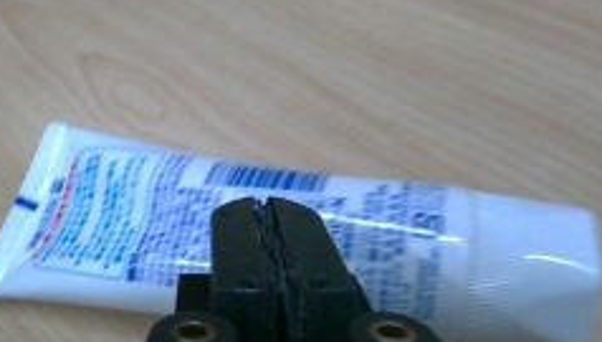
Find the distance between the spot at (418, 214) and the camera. The camera is 5.0 inches from the spot at (418, 214).
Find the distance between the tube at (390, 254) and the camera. The camera is 4.9 inches from the tube at (390, 254).
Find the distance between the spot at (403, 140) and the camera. The camera is 7.3 inches from the spot at (403, 140).
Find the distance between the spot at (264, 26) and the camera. The camera is 8.3 inches from the spot at (264, 26).
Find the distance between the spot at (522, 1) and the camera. The camera is 8.5 inches from the spot at (522, 1).
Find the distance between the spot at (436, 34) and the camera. The camera is 8.2 inches from the spot at (436, 34).
